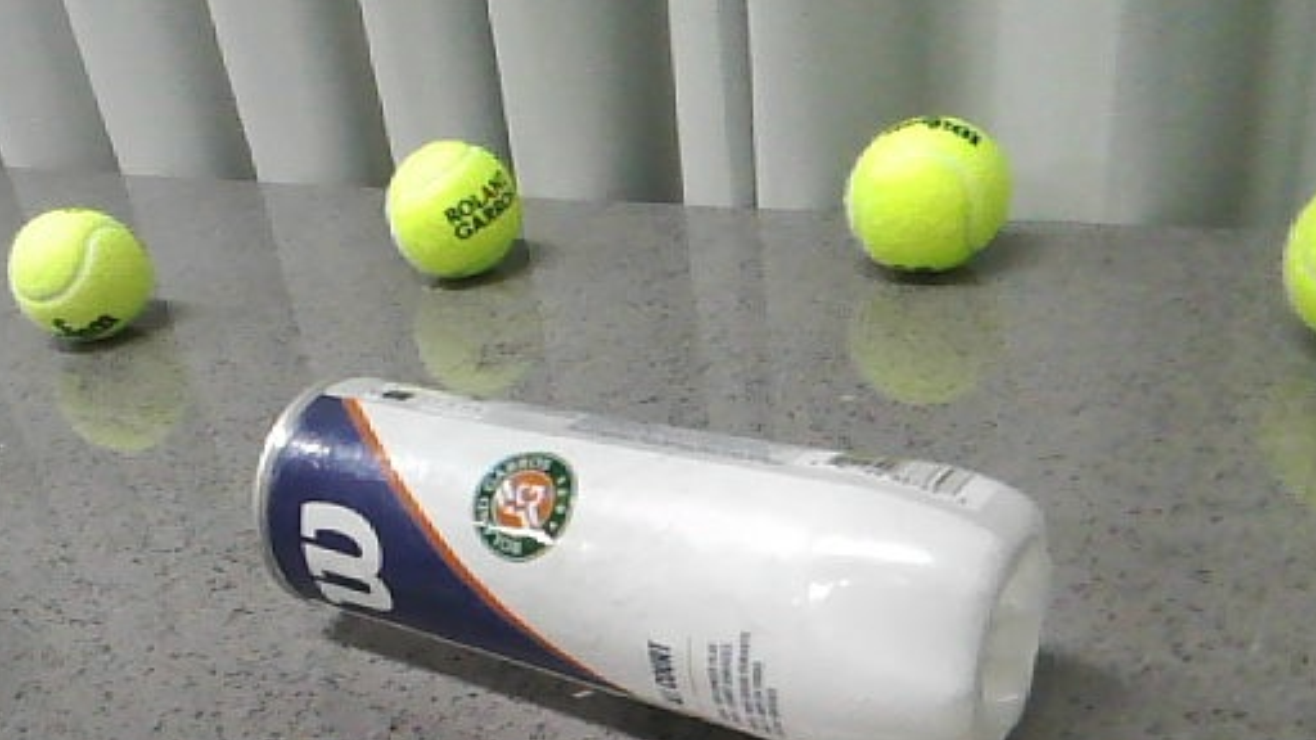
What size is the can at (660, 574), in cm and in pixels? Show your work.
Actual size ≈ 20.4 cm
Edge pixels: (255, 501), (1036, 643)
Size in pixels = √((1036 − 255)² + (643 − 501)²) = 794 px
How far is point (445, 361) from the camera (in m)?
0.576
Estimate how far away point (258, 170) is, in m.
0.895
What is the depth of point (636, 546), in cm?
28.6
